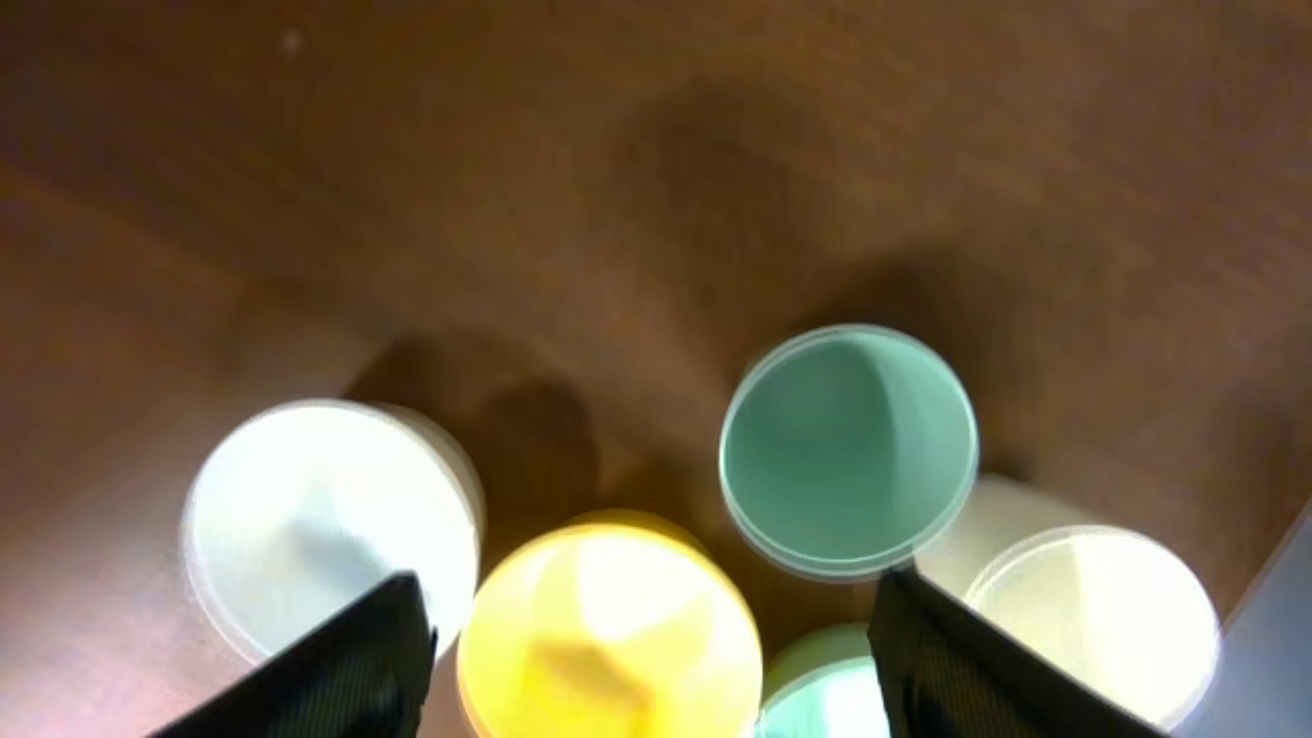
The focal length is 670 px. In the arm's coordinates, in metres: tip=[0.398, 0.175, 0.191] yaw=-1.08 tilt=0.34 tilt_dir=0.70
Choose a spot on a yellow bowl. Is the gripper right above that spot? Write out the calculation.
Yellow bowl: pixel (607, 638)
Going straight down, the gripper lands at: (690, 391)
Gap right in the image ~ -0.037 m
Gap up in the image ~ -0.118 m
Image right, in the arm's axes = (cos(yaw), sin(yaw)) = (cos(-1.08), sin(-1.08)) = (0.471, -0.882)
Image up, in the arm's axes = (-sin(yaw), cos(yaw)) = (0.882, 0.471)
Move = gap right * image right + gap up * image up = -0.037 * (0.471, -0.882) + (-0.118) * (0.882, 0.471) = (-0.122, -0.023) m
New position = tip + move = (0.398, 0.175) + (-0.122, -0.023) = (0.276, 0.152) m
Distance to move = sqrt((-0.122)**2 + (-0.023)**2) = 0.124 m
Lined up (within 0.02 m)? 0.124 >= 0.02, so no
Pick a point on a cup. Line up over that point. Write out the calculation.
Cup: pixel (849, 439)
Going straight down, the gripper lands at: (690, 391)
Gap right in the image ~ 0.069 m
Gap up in the image ~ -0.018 m
Image right, in the arm's axes = (cos(yaw), sin(yaw)) = (cos(-1.08), sin(-1.08)) = (0.471, -0.882)
Image up, in the arm's axes = (-sin(yaw), cos(yaw)) = (0.882, 0.471)
Move = gap right * image right + gap up * image up = 0.069 * (0.471, -0.882) + (-0.018) * (0.882, 0.471) = (0.017, -0.069) m
New position = tip + move = (0.398, 0.175) + (0.017, -0.069) = (0.415, 0.106) m
Distance to move = sqrt(0.017**2 + (-0.069)**2) = 0.071 m
Lined up before moving (within 0.02 m)? 0.071 >= 0.02, so no
